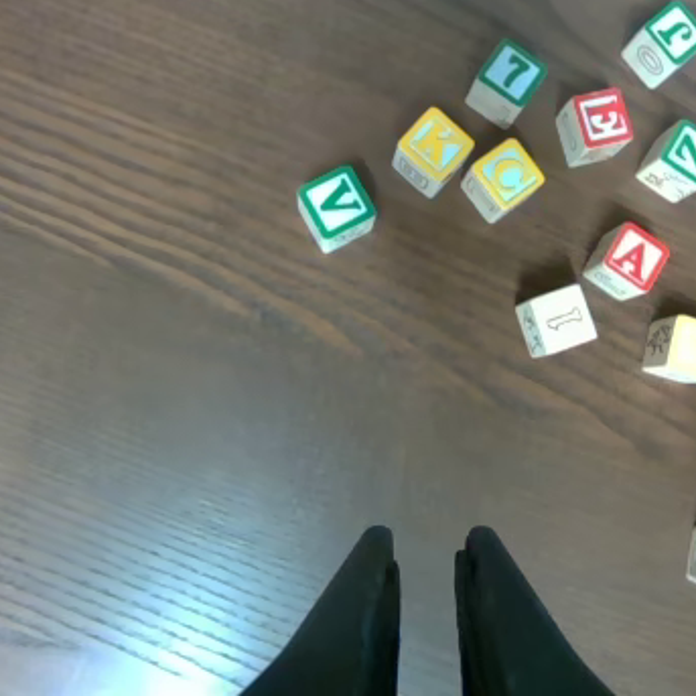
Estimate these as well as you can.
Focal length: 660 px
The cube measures 3.7 cm across.
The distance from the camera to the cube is 35.1 cm.
